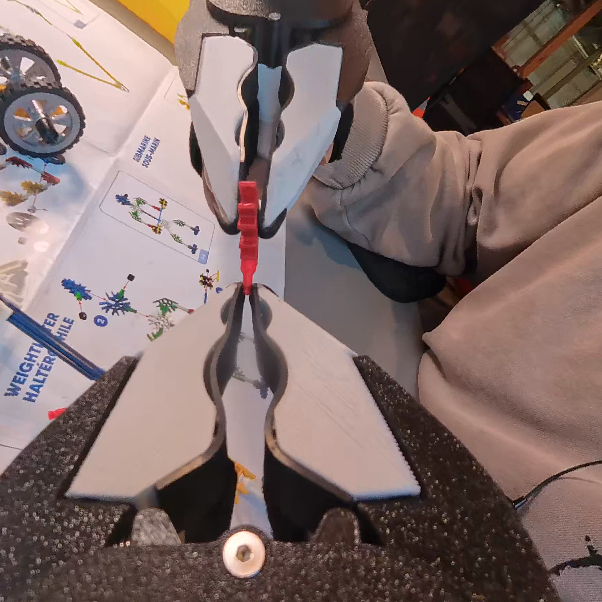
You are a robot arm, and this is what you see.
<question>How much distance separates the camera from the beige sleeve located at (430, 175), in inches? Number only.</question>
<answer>14.5</answer>
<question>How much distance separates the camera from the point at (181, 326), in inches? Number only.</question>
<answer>4.2</answer>
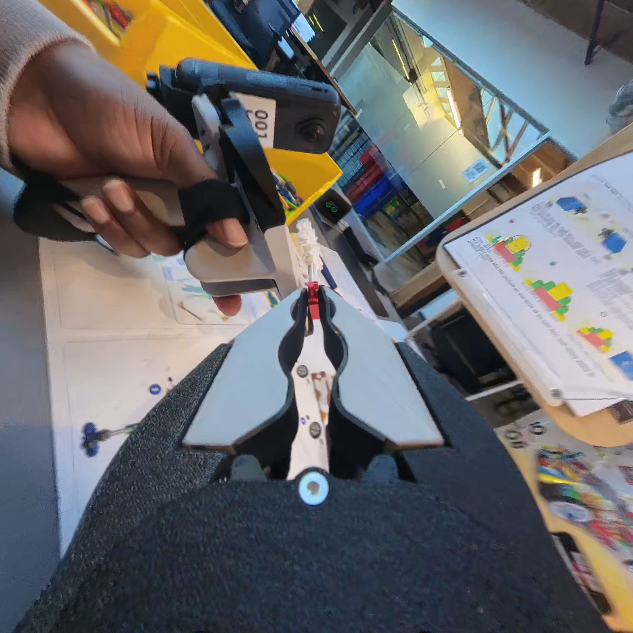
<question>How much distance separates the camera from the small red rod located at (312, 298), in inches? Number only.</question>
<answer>5.5</answer>
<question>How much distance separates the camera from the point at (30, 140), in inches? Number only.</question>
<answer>4.9</answer>
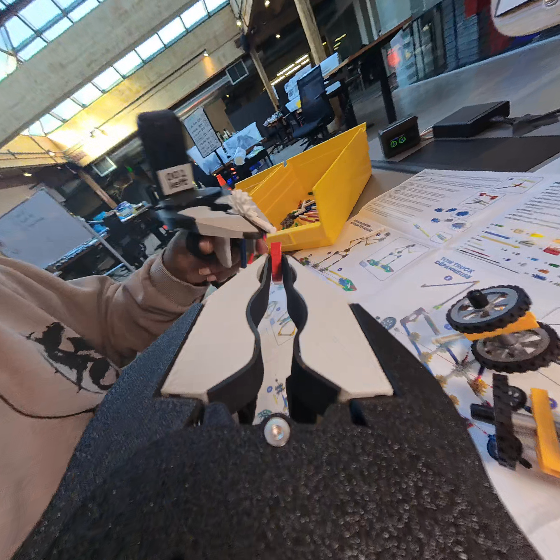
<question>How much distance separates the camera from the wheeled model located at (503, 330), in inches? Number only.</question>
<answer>6.0</answer>
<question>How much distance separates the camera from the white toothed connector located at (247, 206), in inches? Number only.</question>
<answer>8.1</answer>
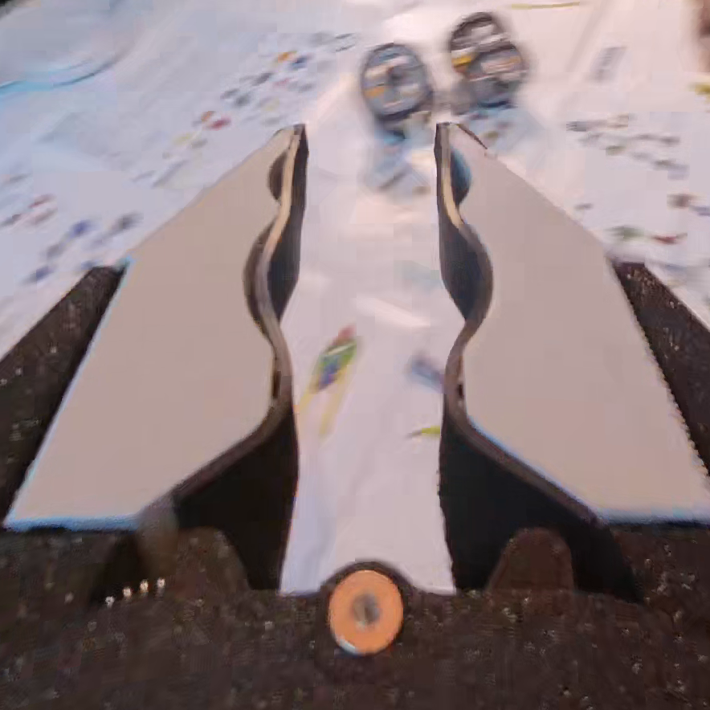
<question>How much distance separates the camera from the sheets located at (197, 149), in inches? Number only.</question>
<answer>14.7</answer>
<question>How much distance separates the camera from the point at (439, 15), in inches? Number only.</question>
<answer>16.2</answer>
